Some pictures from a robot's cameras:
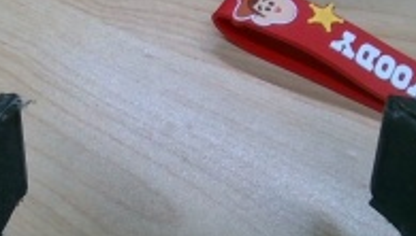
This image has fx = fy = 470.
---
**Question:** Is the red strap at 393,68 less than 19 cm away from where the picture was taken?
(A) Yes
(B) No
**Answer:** A

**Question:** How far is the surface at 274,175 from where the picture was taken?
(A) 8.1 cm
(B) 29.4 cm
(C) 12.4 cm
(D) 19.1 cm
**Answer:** C

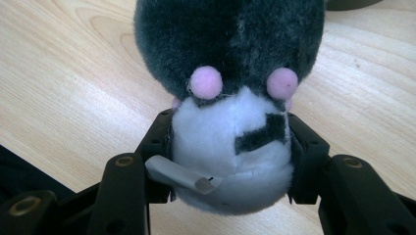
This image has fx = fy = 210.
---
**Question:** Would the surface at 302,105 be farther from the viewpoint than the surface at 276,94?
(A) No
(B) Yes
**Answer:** B

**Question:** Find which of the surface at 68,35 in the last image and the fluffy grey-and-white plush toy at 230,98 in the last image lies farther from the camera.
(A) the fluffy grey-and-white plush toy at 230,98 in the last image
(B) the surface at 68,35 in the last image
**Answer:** B

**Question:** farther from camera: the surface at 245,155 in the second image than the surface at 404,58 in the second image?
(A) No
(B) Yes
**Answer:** A

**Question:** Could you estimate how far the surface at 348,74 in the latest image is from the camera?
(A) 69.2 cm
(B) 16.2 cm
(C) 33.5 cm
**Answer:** B

